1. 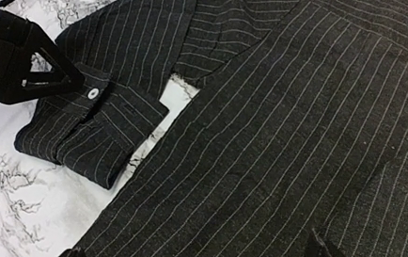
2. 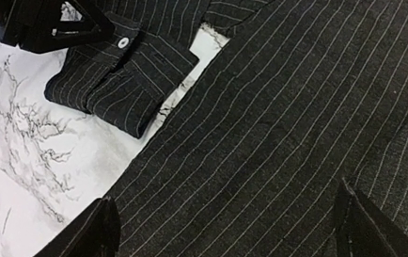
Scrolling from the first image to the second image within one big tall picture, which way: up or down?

down

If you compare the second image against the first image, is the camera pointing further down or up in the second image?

down

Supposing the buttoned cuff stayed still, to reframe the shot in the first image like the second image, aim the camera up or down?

down

